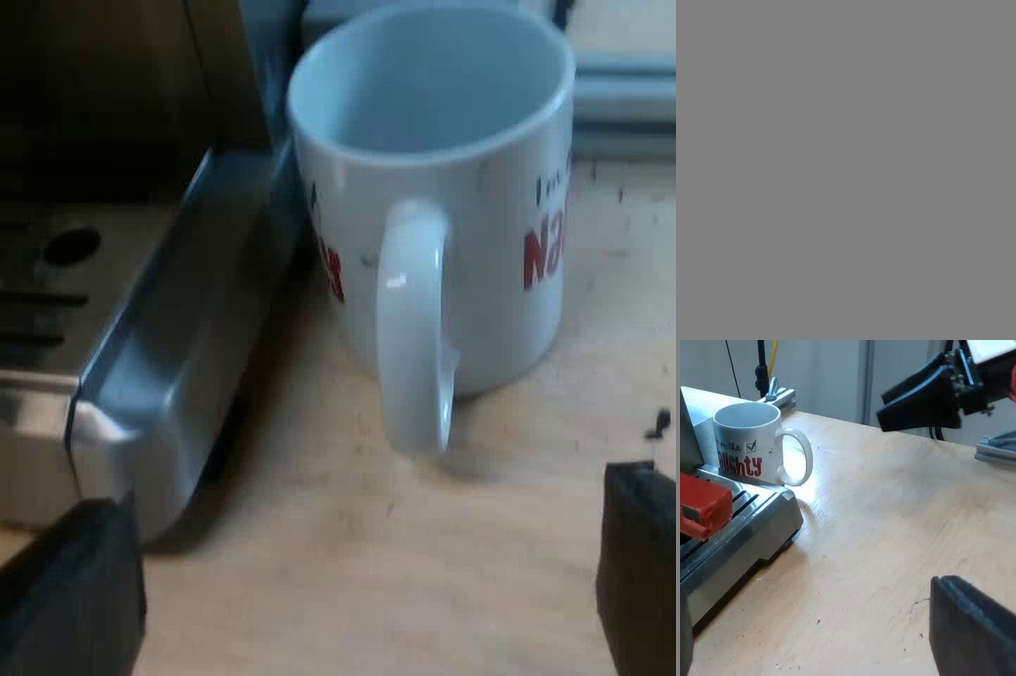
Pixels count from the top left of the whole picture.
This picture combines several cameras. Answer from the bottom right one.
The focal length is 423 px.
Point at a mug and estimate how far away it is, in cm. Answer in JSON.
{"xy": [751, 445], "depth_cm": 47.9}
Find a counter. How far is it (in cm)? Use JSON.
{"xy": [883, 550], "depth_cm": 44.0}
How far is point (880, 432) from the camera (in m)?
0.671
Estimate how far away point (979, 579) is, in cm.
40.2
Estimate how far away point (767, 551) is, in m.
0.410
